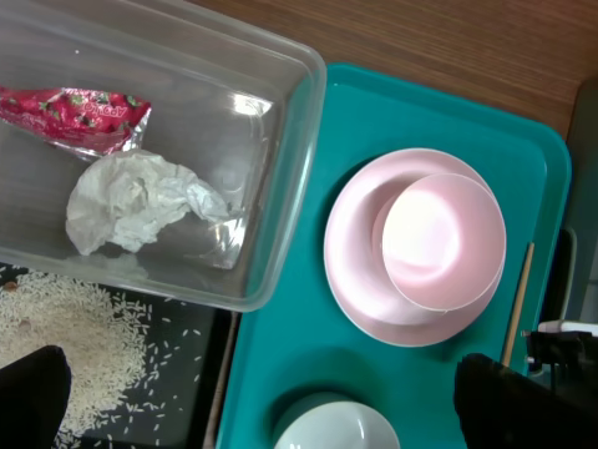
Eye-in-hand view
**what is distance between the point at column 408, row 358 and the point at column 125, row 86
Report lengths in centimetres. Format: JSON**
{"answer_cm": 36.9}

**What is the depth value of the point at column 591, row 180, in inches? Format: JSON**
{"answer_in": 16.7}

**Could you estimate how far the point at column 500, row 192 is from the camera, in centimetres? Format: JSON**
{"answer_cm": 43.5}

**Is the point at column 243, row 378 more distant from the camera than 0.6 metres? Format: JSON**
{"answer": false}

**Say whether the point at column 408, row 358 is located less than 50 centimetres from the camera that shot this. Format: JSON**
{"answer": true}

